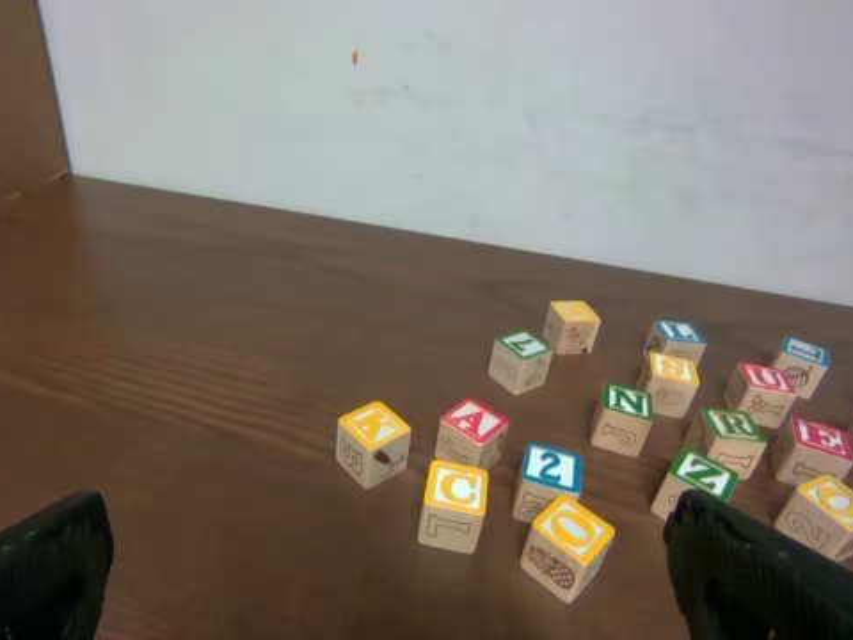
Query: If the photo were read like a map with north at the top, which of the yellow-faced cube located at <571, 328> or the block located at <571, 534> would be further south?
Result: the block
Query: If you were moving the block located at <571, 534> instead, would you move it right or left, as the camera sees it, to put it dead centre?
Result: left
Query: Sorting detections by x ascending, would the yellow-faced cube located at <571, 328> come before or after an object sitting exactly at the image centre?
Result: after
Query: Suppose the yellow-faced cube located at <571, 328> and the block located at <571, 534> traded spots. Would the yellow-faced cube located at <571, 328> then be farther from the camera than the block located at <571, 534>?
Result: no
